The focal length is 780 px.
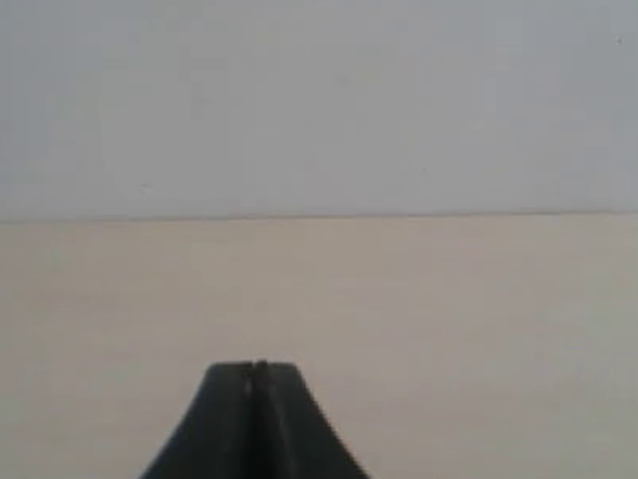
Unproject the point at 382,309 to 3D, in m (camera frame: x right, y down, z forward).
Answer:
(0.045, 0.050, 0.569)

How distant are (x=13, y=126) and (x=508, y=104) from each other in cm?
41.3

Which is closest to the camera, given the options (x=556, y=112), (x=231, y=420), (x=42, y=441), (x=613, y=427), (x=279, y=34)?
(x=231, y=420)

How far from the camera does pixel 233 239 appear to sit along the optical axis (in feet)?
2.159

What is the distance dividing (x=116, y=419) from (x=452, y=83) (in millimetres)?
388

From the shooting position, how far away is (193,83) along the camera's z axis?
626mm

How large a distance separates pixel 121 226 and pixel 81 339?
0.177 meters

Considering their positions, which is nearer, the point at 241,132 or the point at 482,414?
the point at 482,414

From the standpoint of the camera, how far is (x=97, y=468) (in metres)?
0.407

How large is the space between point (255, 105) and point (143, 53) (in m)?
0.100

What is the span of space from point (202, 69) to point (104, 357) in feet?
0.823

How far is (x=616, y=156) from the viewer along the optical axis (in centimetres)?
71.7

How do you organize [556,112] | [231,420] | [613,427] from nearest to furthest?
[231,420]
[613,427]
[556,112]

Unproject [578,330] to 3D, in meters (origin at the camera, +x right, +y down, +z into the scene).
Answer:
(0.177, 0.062, 0.561)

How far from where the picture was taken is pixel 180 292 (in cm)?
57.5

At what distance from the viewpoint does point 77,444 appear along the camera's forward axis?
422 millimetres

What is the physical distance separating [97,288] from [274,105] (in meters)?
0.209

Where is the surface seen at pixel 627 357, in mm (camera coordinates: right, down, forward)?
(199, 76, 534)

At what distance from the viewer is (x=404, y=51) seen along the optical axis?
63.6cm

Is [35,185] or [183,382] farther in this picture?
[35,185]

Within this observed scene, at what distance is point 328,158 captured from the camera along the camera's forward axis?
67.8 centimetres

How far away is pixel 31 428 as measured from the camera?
43.1 cm
